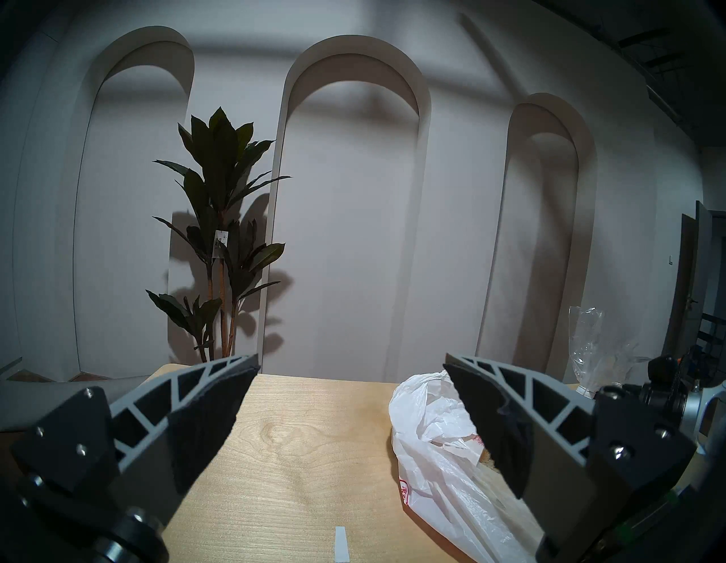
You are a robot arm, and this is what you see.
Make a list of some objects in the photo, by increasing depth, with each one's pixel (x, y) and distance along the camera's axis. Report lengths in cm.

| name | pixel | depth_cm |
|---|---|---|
| white plastic bag | [438, 448] | 30.9 |
| green potted plant | [226, 155] | 106.5 |

